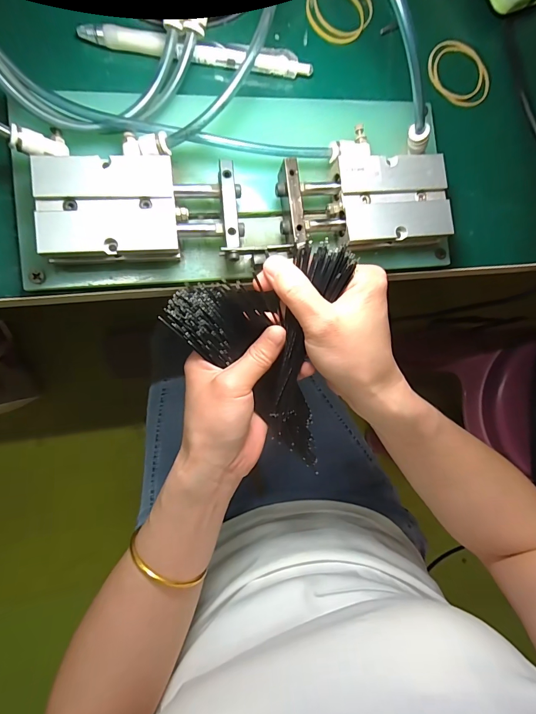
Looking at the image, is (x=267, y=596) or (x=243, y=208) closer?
(x=243, y=208)

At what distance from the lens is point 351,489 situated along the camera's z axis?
425mm

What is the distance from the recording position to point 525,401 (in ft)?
1.967

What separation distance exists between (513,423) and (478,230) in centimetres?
47.2

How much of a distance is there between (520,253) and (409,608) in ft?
0.868

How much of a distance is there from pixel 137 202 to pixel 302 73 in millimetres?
153

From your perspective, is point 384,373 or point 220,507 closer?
point 384,373

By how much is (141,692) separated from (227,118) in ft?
1.240

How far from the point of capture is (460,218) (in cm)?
26.7

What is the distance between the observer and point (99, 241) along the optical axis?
0.627 ft

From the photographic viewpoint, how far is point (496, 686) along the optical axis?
15.9cm

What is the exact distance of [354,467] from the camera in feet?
1.386

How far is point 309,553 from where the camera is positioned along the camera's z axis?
1.041 feet

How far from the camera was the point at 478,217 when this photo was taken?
0.267m

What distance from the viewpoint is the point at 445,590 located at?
0.556 meters

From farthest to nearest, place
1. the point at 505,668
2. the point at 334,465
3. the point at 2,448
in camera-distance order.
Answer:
the point at 2,448 → the point at 334,465 → the point at 505,668

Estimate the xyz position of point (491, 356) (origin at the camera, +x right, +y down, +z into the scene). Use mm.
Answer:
(409, -1, 638)

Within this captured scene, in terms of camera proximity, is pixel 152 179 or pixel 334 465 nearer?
pixel 152 179

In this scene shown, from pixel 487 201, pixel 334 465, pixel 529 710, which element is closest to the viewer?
pixel 529 710

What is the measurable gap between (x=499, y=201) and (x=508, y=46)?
0.130 meters

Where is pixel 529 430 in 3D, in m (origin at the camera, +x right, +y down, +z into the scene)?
(0.450, 0.127, 0.598)

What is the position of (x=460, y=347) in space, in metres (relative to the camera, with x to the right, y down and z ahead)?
(0.466, -0.023, 0.843)

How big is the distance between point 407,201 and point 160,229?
0.518 ft
